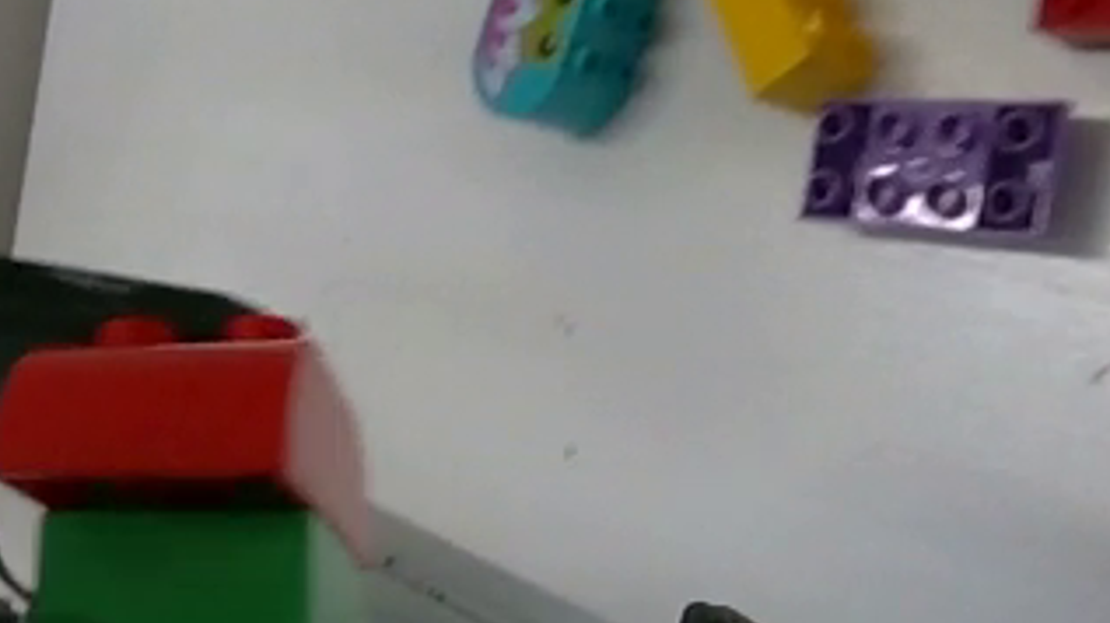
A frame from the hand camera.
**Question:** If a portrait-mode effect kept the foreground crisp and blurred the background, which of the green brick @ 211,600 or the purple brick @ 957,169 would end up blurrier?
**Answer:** the purple brick

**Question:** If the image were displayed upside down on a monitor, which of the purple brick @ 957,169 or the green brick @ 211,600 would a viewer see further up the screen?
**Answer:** the green brick

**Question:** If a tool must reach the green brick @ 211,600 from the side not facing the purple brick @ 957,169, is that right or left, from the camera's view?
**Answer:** left

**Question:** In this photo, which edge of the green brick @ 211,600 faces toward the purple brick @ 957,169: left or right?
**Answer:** right

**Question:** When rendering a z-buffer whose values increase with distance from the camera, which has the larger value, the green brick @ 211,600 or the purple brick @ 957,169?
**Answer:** the purple brick

